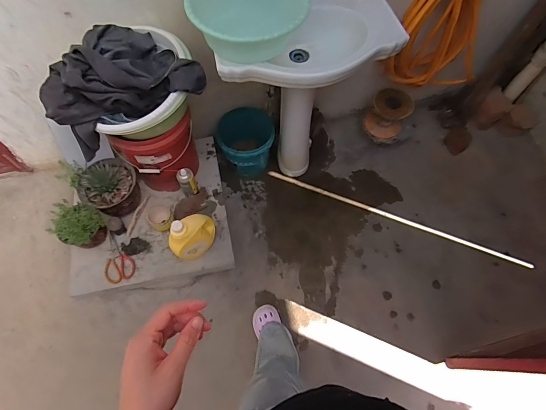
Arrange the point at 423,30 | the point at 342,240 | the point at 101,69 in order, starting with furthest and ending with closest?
the point at 342,240, the point at 423,30, the point at 101,69

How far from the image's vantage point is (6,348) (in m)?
1.266

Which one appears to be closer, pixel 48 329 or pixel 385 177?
pixel 48 329

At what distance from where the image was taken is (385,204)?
1651 mm

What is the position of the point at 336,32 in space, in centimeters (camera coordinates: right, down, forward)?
(21.3, -58.3, 110.3)

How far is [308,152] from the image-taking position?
5.491ft

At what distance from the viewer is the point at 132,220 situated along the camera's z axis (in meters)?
1.342

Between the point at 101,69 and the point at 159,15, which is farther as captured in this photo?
the point at 159,15

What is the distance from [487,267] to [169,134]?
1.499m

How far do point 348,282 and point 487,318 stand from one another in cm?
59.2

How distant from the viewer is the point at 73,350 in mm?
1346

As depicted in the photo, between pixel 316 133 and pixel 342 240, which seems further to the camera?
pixel 316 133

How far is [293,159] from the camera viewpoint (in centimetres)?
155.2

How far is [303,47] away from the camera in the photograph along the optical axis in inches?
45.43

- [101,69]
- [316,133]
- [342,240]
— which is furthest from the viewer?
[316,133]

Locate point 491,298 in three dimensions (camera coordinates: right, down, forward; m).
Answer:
(0.952, 0.408, 1.463)

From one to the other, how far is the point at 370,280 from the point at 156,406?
1.316m

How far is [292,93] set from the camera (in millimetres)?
1251

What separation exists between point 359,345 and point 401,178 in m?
0.844

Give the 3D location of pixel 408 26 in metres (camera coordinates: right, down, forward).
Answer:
(0.536, -0.705, 1.302)

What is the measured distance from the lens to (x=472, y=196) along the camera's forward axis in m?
1.672

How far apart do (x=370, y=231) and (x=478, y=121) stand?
882 millimetres

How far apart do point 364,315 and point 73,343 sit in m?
1.248
